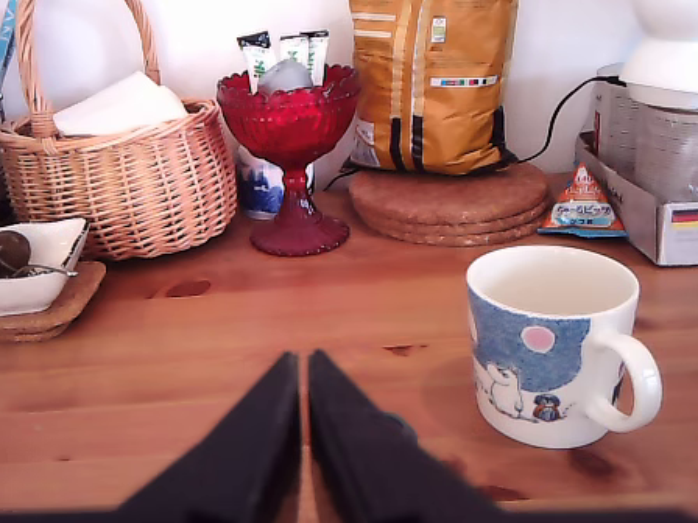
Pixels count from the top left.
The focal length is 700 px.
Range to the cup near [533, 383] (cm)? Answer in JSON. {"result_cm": 35.5}
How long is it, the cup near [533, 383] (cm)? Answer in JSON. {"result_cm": 11.0}
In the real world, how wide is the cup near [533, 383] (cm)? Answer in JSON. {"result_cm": 7.8}
